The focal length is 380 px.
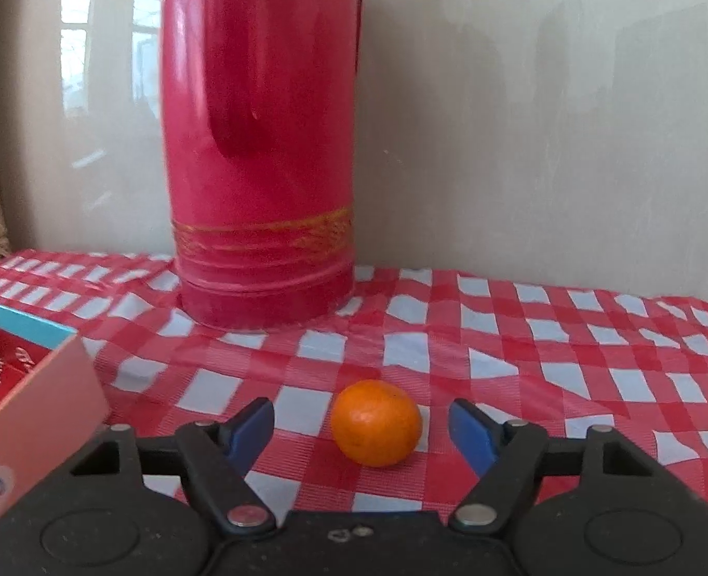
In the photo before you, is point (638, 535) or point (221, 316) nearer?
point (638, 535)

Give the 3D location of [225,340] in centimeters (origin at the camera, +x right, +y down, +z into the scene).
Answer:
(-8.2, 3.2, 23.5)

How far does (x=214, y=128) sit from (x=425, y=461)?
0.194 meters

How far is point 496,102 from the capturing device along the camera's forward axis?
0.927 feet

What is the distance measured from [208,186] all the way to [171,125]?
52mm

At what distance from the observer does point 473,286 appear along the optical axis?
30.9 centimetres

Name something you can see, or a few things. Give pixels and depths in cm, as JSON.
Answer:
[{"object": "small orange mandarin", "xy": [376, 422], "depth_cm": 14.4}, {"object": "tall pink thermos", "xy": [262, 169], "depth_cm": 20.6}, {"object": "red fruit box", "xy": [36, 403], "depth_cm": 11.9}]

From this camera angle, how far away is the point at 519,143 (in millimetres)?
293

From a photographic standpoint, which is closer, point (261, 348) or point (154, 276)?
point (261, 348)

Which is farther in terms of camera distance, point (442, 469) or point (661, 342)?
point (661, 342)

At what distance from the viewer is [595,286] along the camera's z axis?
0.326 meters

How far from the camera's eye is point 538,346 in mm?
230

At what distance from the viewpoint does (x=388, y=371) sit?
0.211 metres

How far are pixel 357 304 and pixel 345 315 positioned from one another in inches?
0.64

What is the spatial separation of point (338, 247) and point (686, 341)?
29.4cm

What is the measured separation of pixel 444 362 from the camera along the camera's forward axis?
0.700 feet

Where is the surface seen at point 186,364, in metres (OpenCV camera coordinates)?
(-0.100, 0.044, 0.212)

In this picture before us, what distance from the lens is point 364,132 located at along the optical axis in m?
0.315
